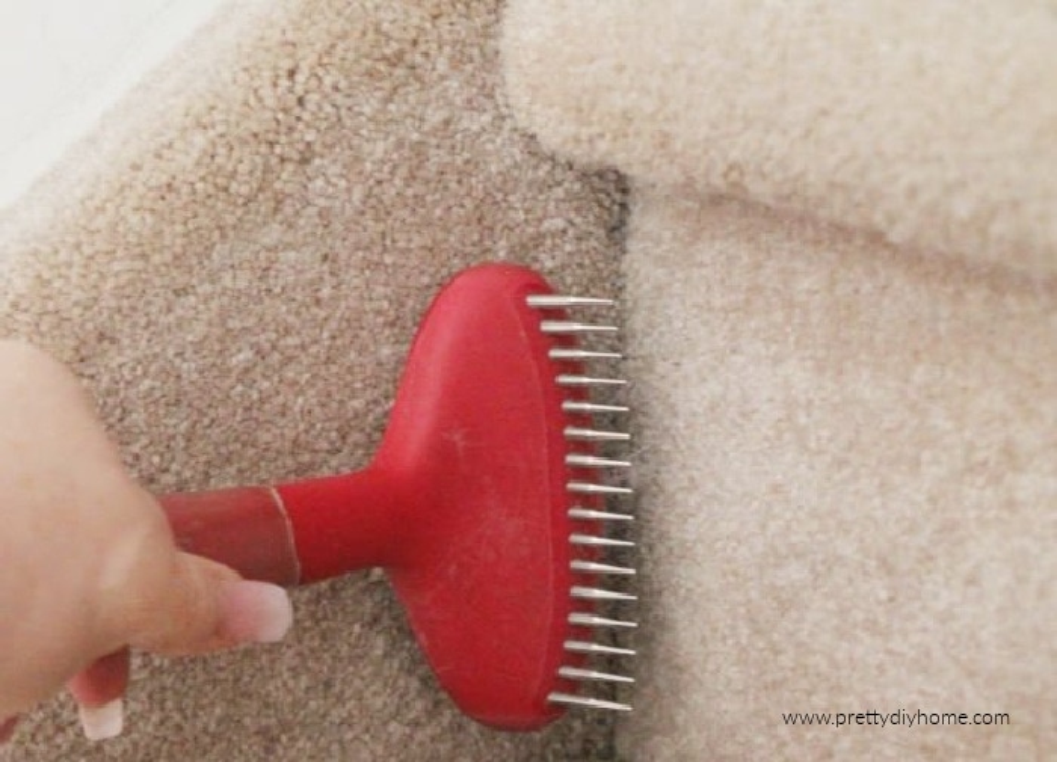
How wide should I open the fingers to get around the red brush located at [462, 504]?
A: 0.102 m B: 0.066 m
A
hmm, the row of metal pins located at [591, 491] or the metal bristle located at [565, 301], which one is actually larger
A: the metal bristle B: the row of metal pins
B
